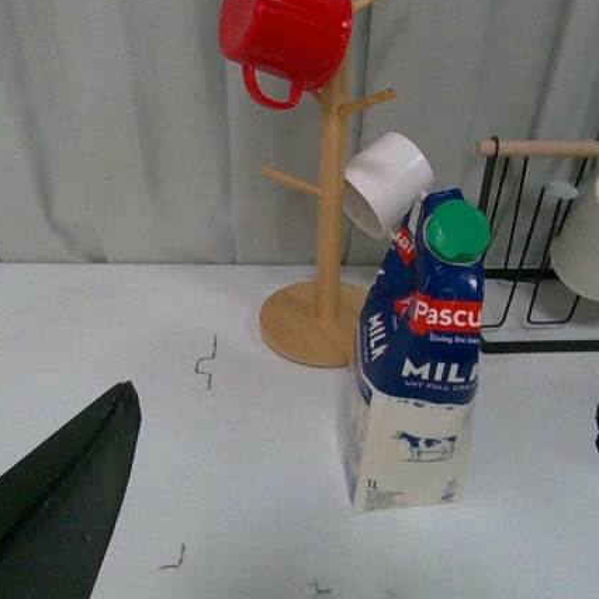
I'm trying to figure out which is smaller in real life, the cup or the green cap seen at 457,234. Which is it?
green cap
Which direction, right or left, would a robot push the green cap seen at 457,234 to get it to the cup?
left
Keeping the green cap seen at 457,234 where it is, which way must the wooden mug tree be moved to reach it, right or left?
right
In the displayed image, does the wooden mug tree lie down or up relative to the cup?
down
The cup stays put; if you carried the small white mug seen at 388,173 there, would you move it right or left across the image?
left
